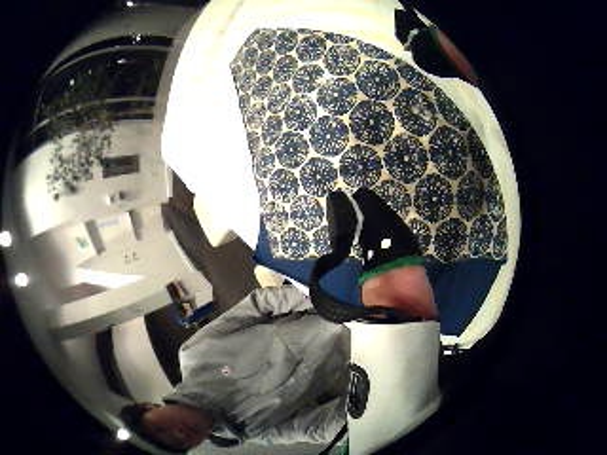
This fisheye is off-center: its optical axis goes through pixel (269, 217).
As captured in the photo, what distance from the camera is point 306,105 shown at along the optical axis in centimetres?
13.4

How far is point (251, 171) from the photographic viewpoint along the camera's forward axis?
228 millimetres

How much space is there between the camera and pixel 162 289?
7.254 feet

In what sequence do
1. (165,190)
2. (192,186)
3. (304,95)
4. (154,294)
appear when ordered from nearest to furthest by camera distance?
(304,95) → (192,186) → (154,294) → (165,190)

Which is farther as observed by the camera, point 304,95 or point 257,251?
point 257,251

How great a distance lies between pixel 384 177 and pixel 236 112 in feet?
0.808

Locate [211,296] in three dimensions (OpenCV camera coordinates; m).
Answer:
(-1.079, 1.490, 2.425)

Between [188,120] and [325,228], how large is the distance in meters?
0.464

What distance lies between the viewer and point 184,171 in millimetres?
427

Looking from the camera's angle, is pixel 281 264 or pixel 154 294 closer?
pixel 281 264

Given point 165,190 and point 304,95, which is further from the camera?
point 165,190

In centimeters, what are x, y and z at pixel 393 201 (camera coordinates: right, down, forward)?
(11.1, -1.4, 10.5)

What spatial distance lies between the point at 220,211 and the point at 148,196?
366.7cm

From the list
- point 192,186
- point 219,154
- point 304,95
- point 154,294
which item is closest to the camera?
point 304,95

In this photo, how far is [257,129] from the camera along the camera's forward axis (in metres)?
0.192

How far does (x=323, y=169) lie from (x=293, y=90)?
0.106m

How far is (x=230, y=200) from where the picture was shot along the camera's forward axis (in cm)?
28.2

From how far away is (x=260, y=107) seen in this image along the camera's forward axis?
0.177 m

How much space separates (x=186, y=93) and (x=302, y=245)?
54.3 centimetres

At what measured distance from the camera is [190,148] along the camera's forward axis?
14.41 inches

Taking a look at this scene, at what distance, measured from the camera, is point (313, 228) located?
0.546 ft

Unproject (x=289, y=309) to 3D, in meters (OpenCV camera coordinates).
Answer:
(0.067, 0.309, 0.434)
